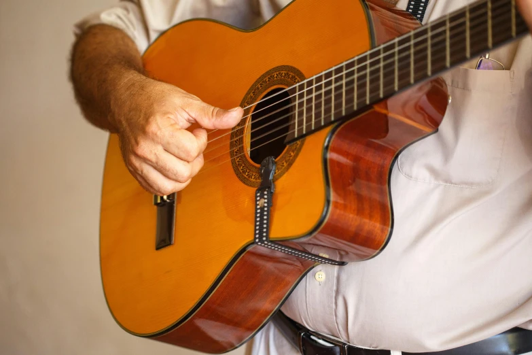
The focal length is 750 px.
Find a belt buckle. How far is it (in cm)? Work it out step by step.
Pixel: (323, 338)
Endpoints: (297, 336), (346, 346)
Span in pixels = sqrt((346 - 297)**2 + (346 - 336)**2) = 50 px
Real span ~ 7.0 cm
Distance from the camera = focal length * real span / span in pixels = 750 * 7.0 / 50 = 105.0 cm
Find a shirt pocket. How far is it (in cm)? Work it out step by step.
Pixel: (465, 132)
Endpoints: (433, 183), (505, 70)
Span in pixels = sqrt((505 - 433)**2 + (183 - 70)**2) = 134 px
Real span ~ 17.0 cm
Distance from the camera = focal length * real span / span in pixels = 750 * 17.0 / 134 = 95.1 cm
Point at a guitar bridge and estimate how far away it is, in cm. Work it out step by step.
Pixel: (164, 220)
Endpoints: (162, 248), (166, 195)
Span in pixels = sqrt((166 - 162)**2 + (248 - 195)**2) = 53 px
Real span ~ 8.0 cm
Distance from the camera = focal length * real span / span in pixels = 750 * 8.0 / 53 = 113.2 cm
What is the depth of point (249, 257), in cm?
99.4
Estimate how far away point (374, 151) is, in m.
0.936
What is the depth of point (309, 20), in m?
0.985
